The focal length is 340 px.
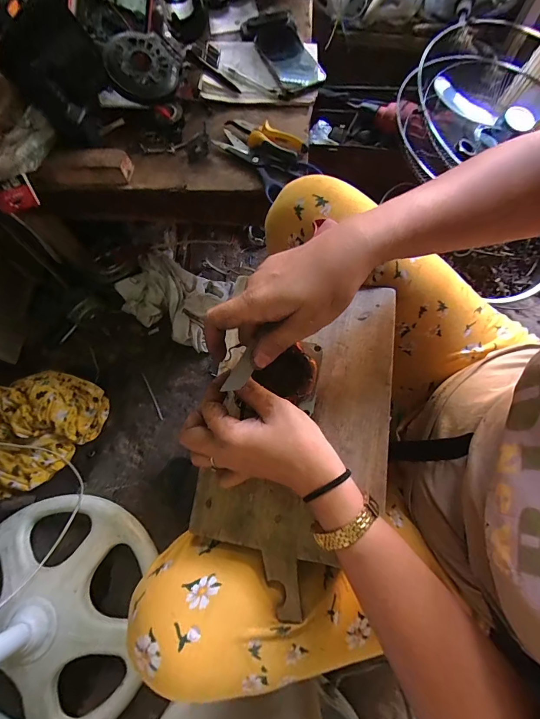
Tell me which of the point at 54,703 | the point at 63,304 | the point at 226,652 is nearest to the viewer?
the point at 226,652

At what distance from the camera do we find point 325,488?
10.06 inches

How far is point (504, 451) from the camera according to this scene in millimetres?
244

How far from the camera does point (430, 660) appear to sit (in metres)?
0.223

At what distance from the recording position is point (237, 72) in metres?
0.626

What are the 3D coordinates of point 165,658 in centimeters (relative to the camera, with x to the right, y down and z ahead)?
(-8.0, 22.9, 25.9)

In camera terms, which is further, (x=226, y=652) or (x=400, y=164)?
(x=400, y=164)

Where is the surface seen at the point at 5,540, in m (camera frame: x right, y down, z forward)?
(-0.540, 0.370, 0.691)

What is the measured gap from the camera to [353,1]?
0.880 m

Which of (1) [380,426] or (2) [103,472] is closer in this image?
(1) [380,426]

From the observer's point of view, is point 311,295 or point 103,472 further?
point 103,472

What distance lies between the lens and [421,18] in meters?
0.839

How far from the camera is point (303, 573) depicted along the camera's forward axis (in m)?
0.306

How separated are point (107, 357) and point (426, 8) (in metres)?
1.160

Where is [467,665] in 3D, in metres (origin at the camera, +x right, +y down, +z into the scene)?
(0.130, 0.201, 0.222)

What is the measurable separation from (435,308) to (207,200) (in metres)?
0.424

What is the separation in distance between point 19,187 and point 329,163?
0.691 meters

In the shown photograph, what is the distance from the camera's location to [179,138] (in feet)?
1.937

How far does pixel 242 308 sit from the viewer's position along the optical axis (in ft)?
0.815

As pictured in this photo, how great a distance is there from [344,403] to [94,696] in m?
0.765

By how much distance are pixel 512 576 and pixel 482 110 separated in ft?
3.085

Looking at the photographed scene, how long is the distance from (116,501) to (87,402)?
23.1cm

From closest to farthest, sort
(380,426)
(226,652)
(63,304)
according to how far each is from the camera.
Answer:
(226,652) → (380,426) → (63,304)
